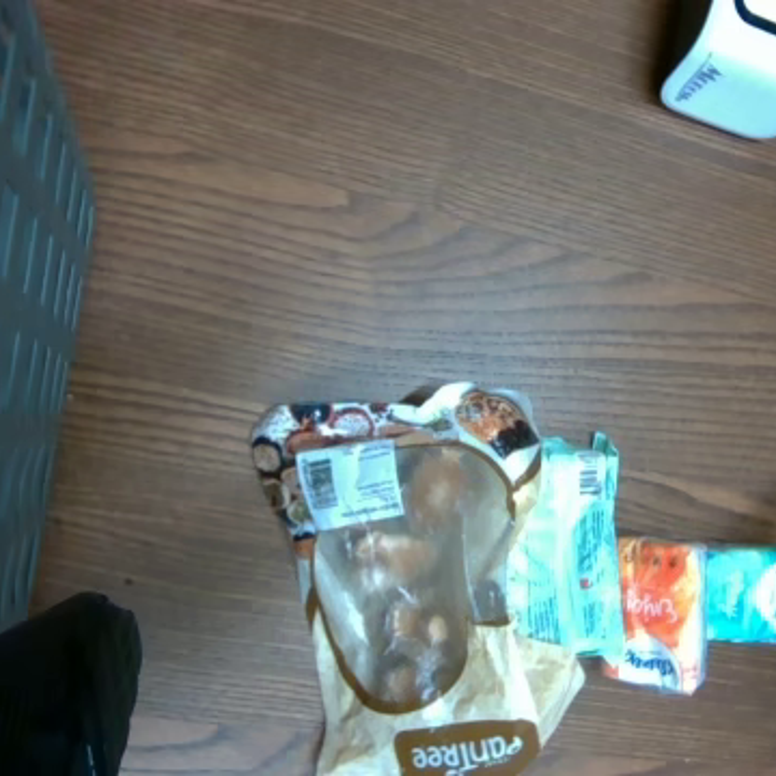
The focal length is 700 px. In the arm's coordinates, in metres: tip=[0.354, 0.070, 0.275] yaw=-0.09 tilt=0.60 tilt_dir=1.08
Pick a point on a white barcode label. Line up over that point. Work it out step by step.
White barcode label: at (345, 475)
Spot straight below the gripper: (322, 505)
Error right in the picture ≈ 0.010 m
Error up in the picture ≈ 0.015 m
Picture right, in the arm's axes = (cos(yaw), sin(yaw)) = (cos(-0.09), sin(-0.09)) = (0.996, -0.090)
Picture up, in the arm's axes = (-sin(yaw), cos(yaw)) = (0.090, 0.996)
Move = error right × picture right + error up × picture up = 0.010 × (0.996, -0.090) + 0.015 × (0.090, 0.996) = (0.011, 0.014) m
Goal = tip + move = (0.354, 0.070) + (0.011, 0.014) = (0.365, 0.084) m
Length of the move = √(0.011² + 0.014²) = 0.018 m
Already lined up (within 0.02 m)? 0.018 < 0.02, so yes
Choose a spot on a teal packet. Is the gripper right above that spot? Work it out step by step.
Teal packet: at (749, 574)
Spot straight below the gripper: (322, 505)
Error right in the picture ≈ 0.241 m
Error up in the picture ≈ -0.042 m
Picture right, in the arm's axes = (cos(yaw), sin(yaw)) = (cos(-0.09), sin(-0.09)) = (0.996, -0.090)
Picture up, in the arm's axes = (-sin(yaw), cos(yaw)) = (0.090, 0.996)
Move = error right × picture right + error up × picture up = 0.241 × (0.996, -0.090) + (-0.042) × (0.090, 0.996) = (0.236, -0.064) m
Goal = tip + move = (0.354, 0.070) + (0.236, -0.064) = (0.590, 0.006) m
Length of the move = √(0.236² + (-0.064)²) = 0.245 m
Lined up (within 0.02 m)? 0.245 ≥ 0.02, so no
